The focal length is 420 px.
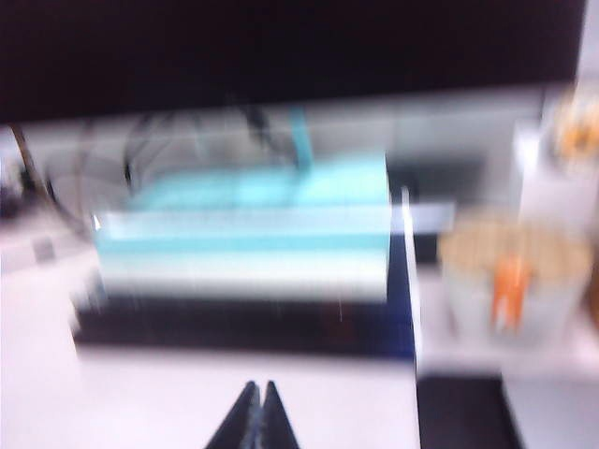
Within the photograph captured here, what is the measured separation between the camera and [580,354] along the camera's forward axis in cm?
32.5

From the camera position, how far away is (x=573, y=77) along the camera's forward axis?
0.32m

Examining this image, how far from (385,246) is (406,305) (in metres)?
0.05

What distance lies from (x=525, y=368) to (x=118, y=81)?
401 mm

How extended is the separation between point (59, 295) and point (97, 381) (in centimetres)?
17.2

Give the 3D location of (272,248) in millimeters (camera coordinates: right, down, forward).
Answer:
(-26, 21, 346)

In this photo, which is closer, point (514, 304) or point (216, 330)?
point (514, 304)

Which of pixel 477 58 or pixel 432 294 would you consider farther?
pixel 432 294

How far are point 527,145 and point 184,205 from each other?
0.33 meters

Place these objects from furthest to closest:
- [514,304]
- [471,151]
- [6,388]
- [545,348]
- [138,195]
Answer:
[471,151]
[138,195]
[6,388]
[545,348]
[514,304]

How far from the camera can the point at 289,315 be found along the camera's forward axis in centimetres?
33.4

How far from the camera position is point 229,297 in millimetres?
357

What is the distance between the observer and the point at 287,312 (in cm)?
33.4

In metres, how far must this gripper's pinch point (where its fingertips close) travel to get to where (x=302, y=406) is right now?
0.23

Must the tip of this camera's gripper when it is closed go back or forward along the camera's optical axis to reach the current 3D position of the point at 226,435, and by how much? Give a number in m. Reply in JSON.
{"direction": "back", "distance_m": 0.018}

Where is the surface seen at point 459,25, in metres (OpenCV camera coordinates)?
(0.112, -0.144, 0.312)

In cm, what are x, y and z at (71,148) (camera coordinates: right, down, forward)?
(-31.9, -10.3, 58.6)

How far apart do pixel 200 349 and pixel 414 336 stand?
0.566 feet

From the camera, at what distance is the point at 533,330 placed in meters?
0.30

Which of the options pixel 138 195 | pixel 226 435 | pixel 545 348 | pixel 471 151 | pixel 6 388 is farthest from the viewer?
pixel 471 151

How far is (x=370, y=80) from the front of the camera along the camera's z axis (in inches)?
13.26

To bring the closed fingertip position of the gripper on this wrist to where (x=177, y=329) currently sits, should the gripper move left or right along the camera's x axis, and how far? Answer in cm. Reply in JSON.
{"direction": "left", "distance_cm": 9.7}

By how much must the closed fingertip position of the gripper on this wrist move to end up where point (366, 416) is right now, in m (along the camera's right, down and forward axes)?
(0.051, 0.096, 0.199)

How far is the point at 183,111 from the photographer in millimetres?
372

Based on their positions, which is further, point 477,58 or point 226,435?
point 477,58

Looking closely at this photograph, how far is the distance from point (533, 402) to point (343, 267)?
0.15 metres

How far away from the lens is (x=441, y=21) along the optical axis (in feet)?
1.02
